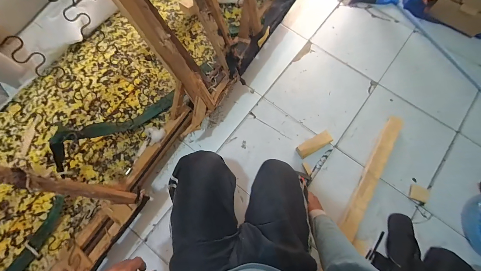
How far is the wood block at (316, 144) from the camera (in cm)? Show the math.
Opposite edges: (297, 153), (330, 134)
Actual size ≈ 16.4 cm
Apparent size = √((330 − 297)² + (153 − 134)²) = 38 px
Focal length ≈ 220 px
Depth = focal length × actual size / apparent size = 220 × 16.4 / 38 = 94.9 cm
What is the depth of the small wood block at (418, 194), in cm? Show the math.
Opposite edges: (409, 189), (429, 197)
Actual size ≈ 8.6 cm
Apparent size = √((429 − 409)² + (197 − 189)²) = 22 px
Depth = focal length × actual size / apparent size = 220 × 8.6 / 22 = 86.0 cm
